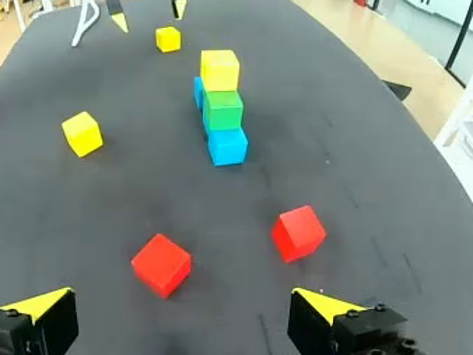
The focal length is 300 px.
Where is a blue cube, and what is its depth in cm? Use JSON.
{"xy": [227, 143], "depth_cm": 27.0}
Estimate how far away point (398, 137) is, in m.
0.33
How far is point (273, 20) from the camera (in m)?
0.54
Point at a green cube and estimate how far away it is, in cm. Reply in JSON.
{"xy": [223, 105], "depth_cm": 25.6}
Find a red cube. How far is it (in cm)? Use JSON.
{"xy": [161, 263], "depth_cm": 19.8}
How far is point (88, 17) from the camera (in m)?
0.55
